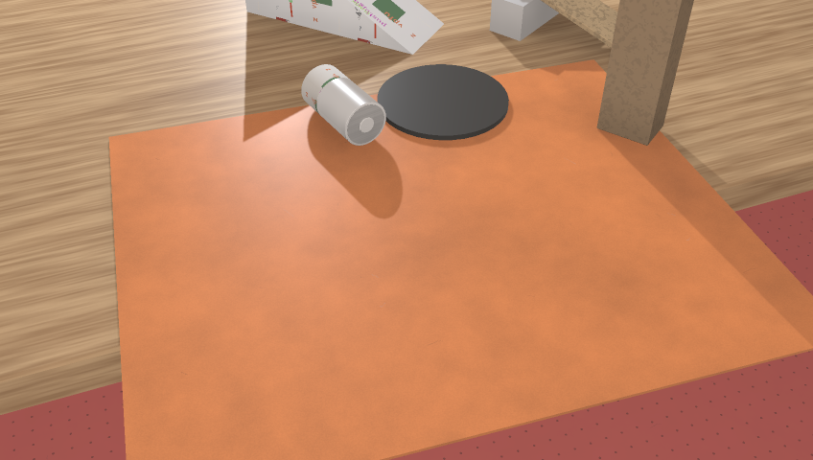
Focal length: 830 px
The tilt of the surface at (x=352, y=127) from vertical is 0°.
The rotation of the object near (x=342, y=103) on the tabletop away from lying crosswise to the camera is 56°.
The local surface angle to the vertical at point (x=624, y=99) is 0°.
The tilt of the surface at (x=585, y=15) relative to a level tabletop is 17°.
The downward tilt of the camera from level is 41°.
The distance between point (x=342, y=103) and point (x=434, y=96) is 9 cm.
